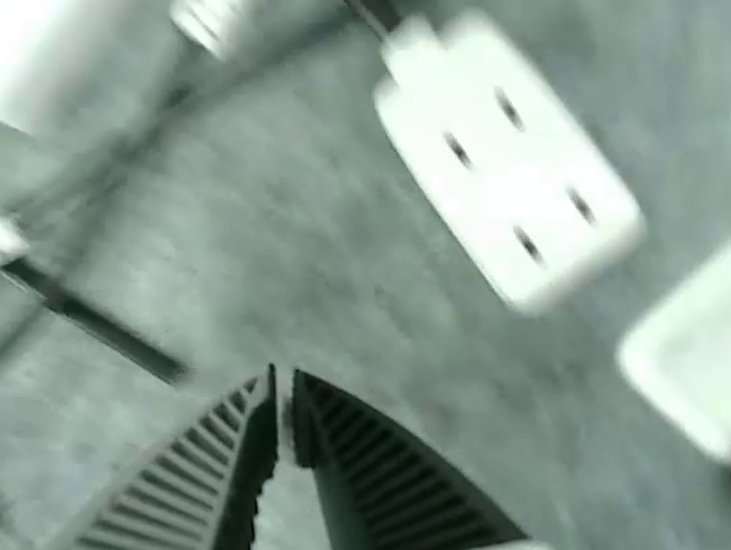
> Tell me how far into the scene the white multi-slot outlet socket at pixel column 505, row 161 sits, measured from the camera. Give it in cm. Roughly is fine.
12 cm
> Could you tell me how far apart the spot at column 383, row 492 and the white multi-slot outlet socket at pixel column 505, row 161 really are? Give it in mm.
64 mm
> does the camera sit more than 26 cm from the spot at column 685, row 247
no
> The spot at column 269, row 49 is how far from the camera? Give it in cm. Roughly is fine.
15 cm
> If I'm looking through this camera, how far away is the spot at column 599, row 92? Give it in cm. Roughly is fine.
14 cm
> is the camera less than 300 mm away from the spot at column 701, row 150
yes
